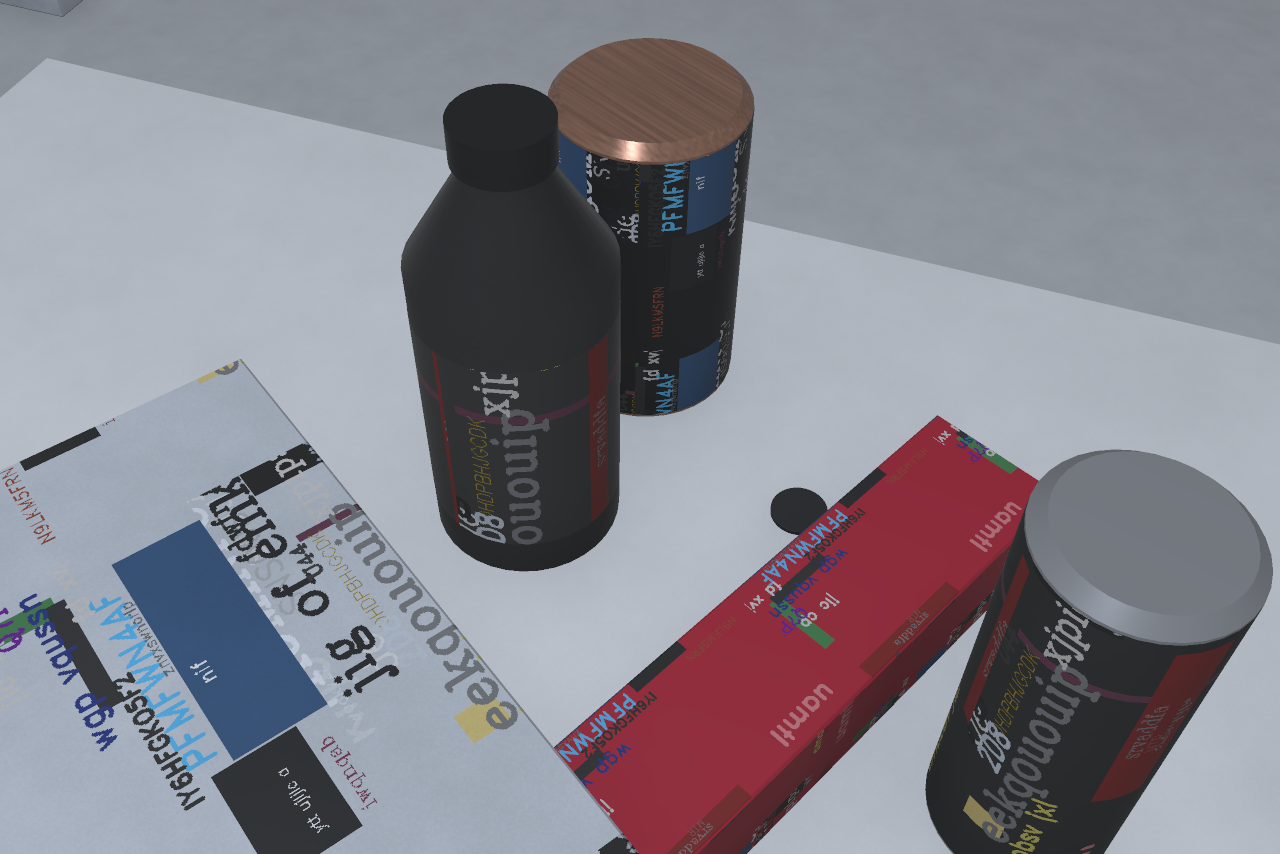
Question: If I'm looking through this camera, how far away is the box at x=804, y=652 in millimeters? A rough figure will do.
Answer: 378 millimeters

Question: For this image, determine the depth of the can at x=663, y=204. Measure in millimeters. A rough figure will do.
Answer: 411 millimeters

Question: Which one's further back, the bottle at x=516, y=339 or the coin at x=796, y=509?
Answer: the coin

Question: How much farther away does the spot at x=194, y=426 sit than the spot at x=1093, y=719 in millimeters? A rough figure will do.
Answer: 103 millimeters

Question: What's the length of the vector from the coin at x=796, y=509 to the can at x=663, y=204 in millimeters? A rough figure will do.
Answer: 118 millimeters

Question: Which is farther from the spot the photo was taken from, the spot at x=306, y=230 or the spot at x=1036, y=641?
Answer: the spot at x=306, y=230

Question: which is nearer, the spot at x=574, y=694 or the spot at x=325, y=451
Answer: the spot at x=574, y=694

